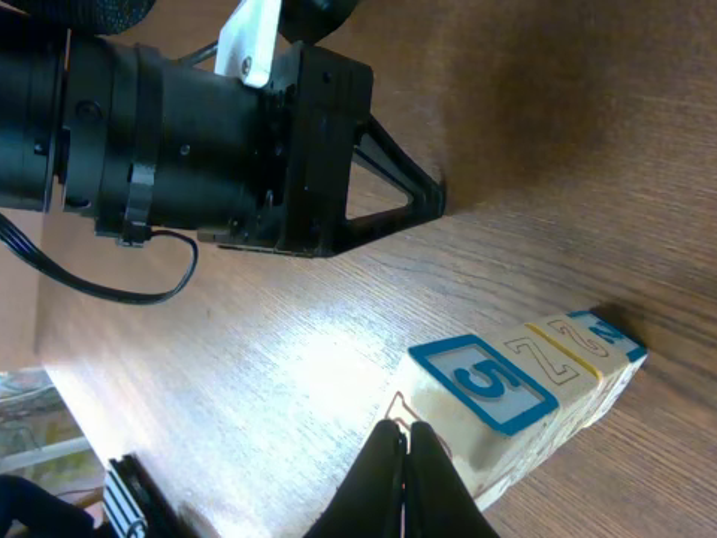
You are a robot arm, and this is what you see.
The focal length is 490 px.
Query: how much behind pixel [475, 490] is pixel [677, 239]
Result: Roughly 6.8 cm
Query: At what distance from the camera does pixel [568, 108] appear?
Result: Roughly 19.6 cm
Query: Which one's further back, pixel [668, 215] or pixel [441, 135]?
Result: Pixel [441, 135]
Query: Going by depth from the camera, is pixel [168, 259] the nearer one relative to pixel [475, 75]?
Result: No
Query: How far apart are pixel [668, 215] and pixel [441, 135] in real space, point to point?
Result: Roughly 11.3 cm
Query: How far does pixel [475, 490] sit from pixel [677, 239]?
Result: Roughly 12.9 cm
